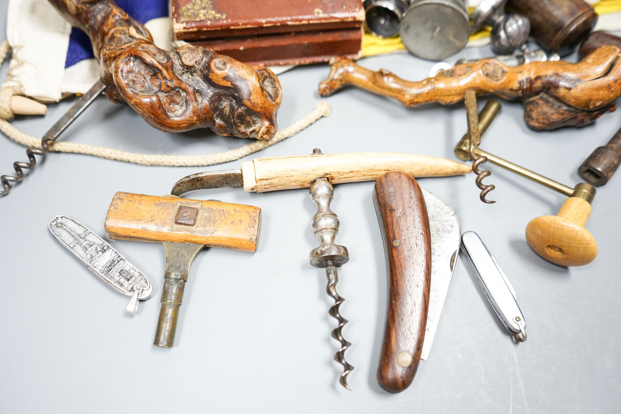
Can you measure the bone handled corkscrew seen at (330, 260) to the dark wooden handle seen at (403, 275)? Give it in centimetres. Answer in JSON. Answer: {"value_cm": 4.0}
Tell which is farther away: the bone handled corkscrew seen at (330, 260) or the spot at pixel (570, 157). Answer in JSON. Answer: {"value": "spot at pixel (570, 157)"}
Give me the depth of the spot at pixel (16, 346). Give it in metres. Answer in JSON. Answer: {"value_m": 0.311}
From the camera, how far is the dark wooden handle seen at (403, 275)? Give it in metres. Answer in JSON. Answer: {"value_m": 0.301}
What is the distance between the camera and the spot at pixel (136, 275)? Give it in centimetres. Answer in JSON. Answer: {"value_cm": 31.8}
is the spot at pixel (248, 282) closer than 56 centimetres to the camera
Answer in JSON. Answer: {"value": true}
